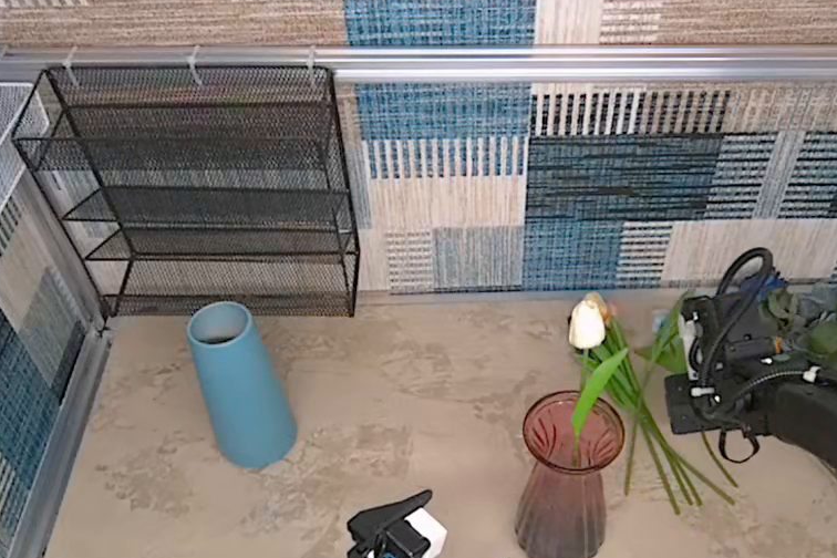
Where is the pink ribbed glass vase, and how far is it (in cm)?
(564, 526), 102.2 cm
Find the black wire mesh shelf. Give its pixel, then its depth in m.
(182, 187), 1.124 m
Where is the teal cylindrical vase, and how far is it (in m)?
(248, 411), 0.974 m
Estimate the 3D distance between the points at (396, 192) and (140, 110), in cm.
33.5
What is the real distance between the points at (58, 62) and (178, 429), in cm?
45.0
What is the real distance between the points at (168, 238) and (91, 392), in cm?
23.8
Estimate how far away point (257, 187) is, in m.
1.124
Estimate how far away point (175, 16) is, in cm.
93.3
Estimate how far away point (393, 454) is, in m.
1.062
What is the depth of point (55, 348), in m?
1.172
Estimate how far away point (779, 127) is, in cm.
109.1
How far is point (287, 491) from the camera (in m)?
1.035
